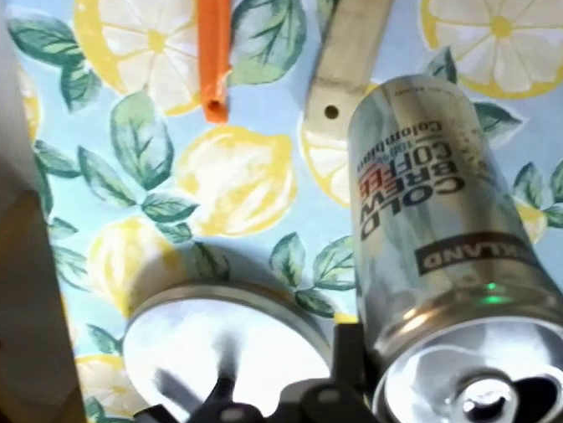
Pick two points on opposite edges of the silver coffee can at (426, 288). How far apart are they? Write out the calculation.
Physical span ≈ 4.6 cm
Edge pixels: (360, 323), (528, 237)
Apparent span = √((528 − 360)² + (323 − 237)²) = 189 px
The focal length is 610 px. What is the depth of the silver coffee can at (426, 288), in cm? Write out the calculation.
Depth = focal length × physical span / apparent span = 610 × 4.6 / 189 = 14.8 cm
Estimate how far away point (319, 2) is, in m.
0.290
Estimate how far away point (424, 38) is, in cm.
29.4
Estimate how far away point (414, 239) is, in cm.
15.2
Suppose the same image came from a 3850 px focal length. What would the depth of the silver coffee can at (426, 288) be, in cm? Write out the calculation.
Depth = focal length × physical span / apparent span = 3850 × 4.6 / 189 = 93.7 cm
